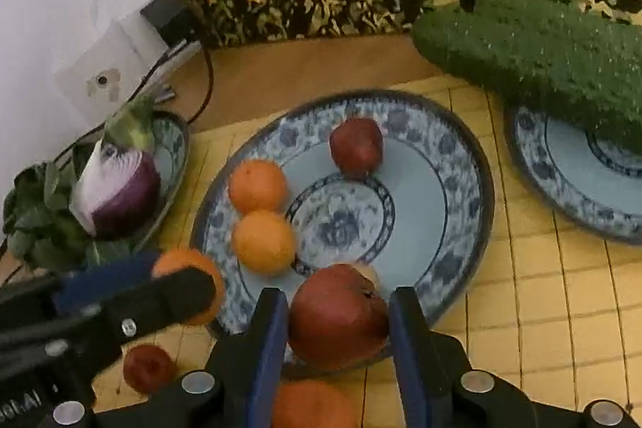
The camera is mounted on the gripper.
Of the two, the smaller plate at (623, 197) and the red fruit at (357, 139), the one nearest the camera is the smaller plate.
A straight line from the smaller plate at (623, 197) to the red fruit at (357, 139) would be 14.2 cm long.
Width-wise, the red fruit at (357, 139) comes in at 2.9 cm.
